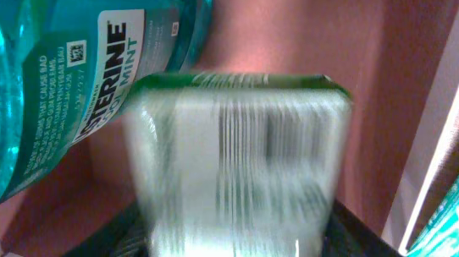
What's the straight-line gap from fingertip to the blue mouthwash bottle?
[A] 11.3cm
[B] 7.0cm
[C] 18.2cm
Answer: B
